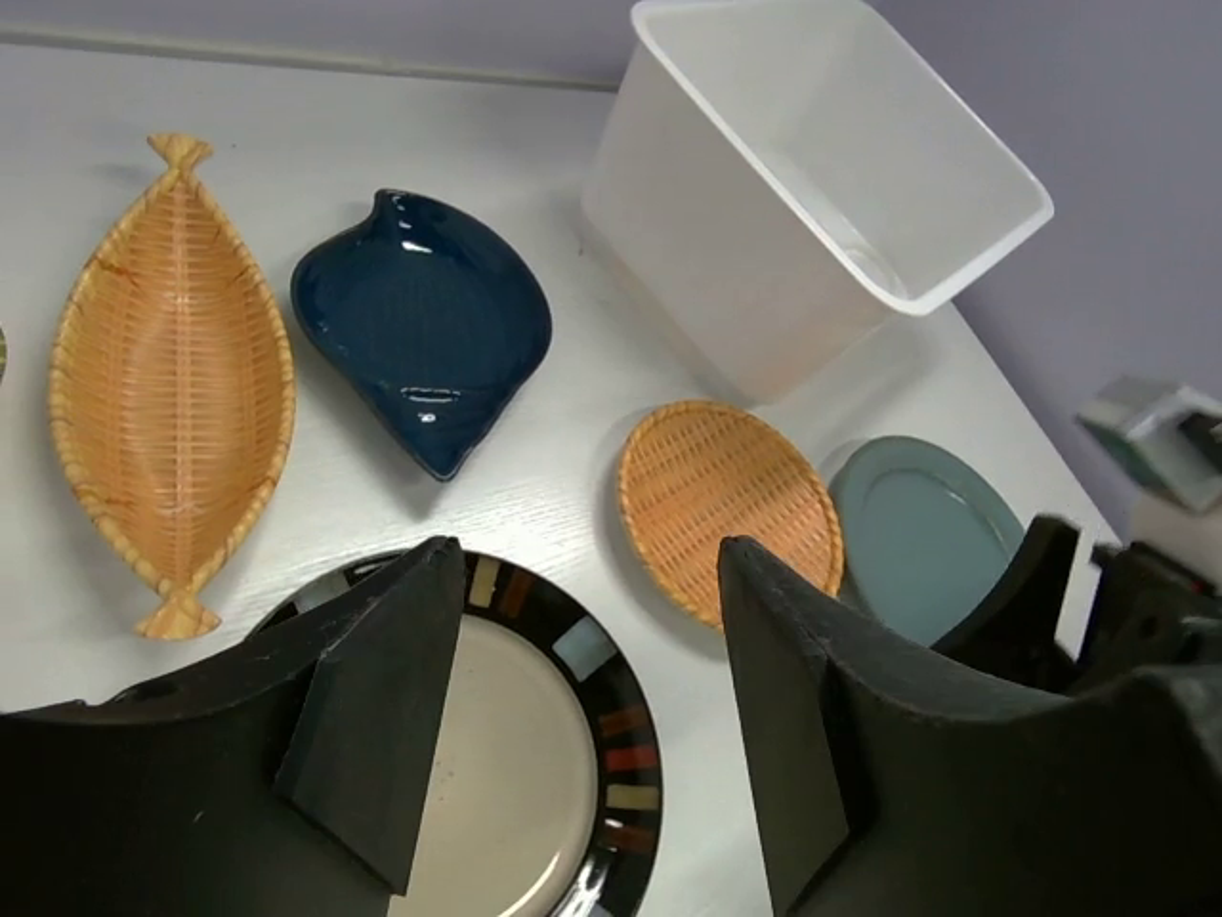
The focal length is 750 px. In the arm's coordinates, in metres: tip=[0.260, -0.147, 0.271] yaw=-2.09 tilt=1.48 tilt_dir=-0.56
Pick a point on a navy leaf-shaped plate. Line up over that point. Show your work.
Navy leaf-shaped plate: pixel (417, 300)
Spot straight below the gripper: (370, 786)
Gap right in the image ≈ -0.025 m, ignoring height (the point only appears right of the landing spot because of the viewpoint)
Gap up in the image ≈ 0.282 m
Image right, in the arm's axes = (cos(yaw), sin(yaw)) = (cos(-2.09), sin(-2.09)) = (-0.496, -0.868)
Image up, in the arm's axes = (-sin(yaw), cos(yaw)) = (0.868, -0.496)
Move = gap right × image right + gap up × image up = -0.025 × (-0.496, -0.868) + 0.282 × (0.868, -0.496) = (0.257, -0.118) m
Target = tip + move = (0.260, -0.147) + (0.257, -0.118) = (0.517, -0.265) m
Length of the move = √(0.257² + (-0.118)²) = 0.283 m
Lined up to begin with (within 0.02 m)? 0.283 ≥ 0.02, so no
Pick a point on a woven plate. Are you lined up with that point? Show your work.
Woven plate: pixel (711, 476)
Spot straight below the gripper: (370, 786)
Gap right in the image ≈ 0.193 m
Gap up in the image ≈ 0.216 m
Image right, in the arm's axes = (cos(yaw), sin(yaw)) = (cos(-2.09), sin(-2.09)) = (-0.496, -0.868)
Image up, in the arm's axes = (-sin(yaw), cos(yaw)) = (0.868, -0.496)
Move = gap right × image right + gap up × image up = 0.193 × (-0.496, -0.868) + 0.216 × (0.868, -0.496) = (0.092, -0.275) m
Target = tip + move = (0.260, -0.147) + (0.092, -0.275) = (0.352, -0.422) m
Length of the move = √(0.092² + (-0.275)²) = 0.290 m
Lined up (within 0.02 m)? 0.290 ≥ 0.02, so no
